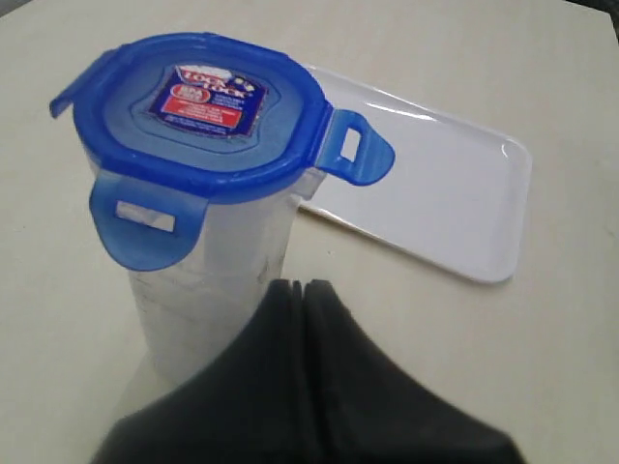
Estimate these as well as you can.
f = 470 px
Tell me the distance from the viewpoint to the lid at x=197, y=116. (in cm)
15.8 centimetres
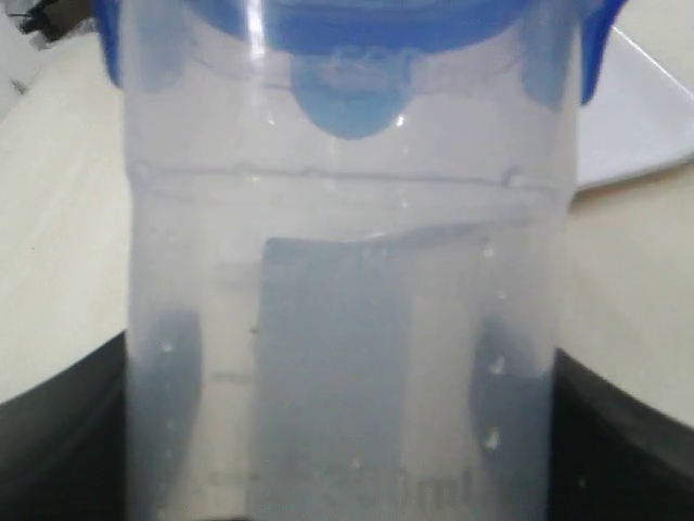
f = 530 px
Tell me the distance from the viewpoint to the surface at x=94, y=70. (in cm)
59.0 centimetres
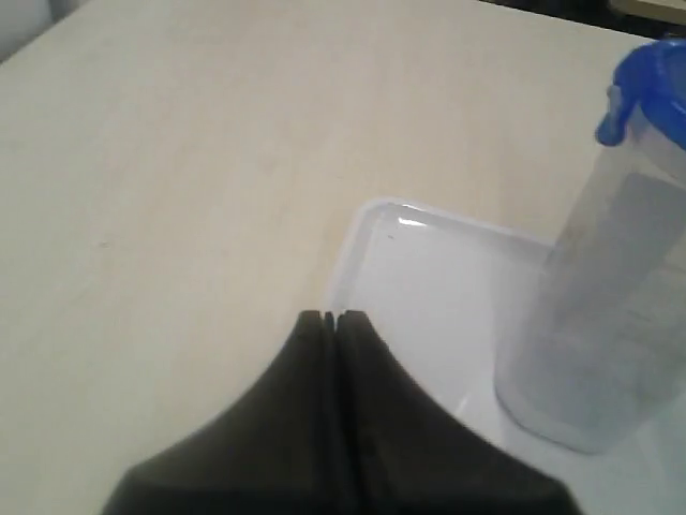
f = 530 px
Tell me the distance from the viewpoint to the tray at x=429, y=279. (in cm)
32.1 centimetres
